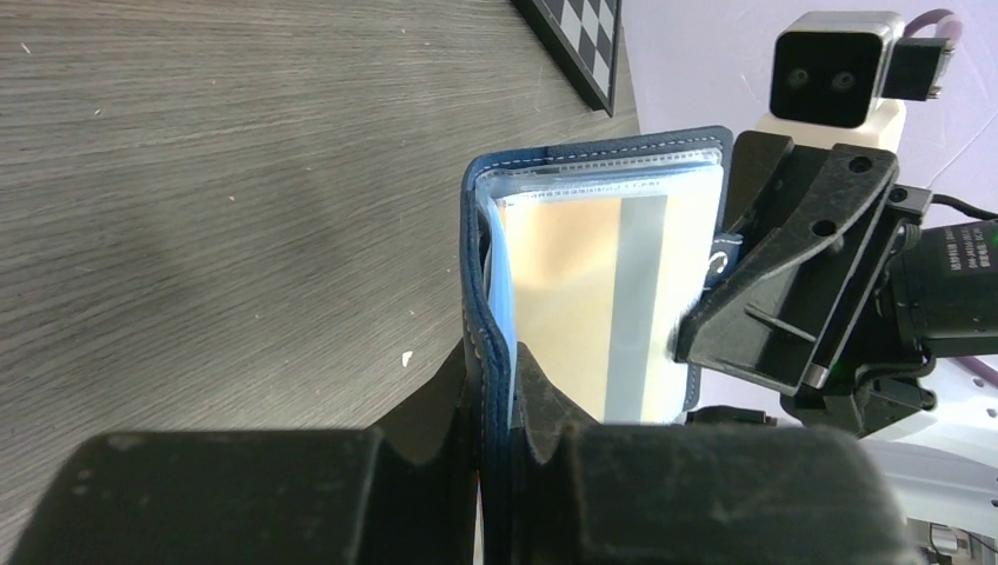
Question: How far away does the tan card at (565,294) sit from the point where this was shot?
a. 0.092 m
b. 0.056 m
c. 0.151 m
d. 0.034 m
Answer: c

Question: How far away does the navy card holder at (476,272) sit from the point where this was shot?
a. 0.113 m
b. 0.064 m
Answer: a

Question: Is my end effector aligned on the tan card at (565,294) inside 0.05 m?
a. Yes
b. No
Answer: a

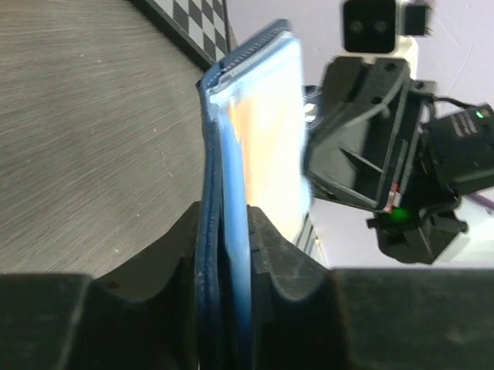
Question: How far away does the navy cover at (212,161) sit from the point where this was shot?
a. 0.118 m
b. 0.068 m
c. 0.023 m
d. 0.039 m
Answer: a

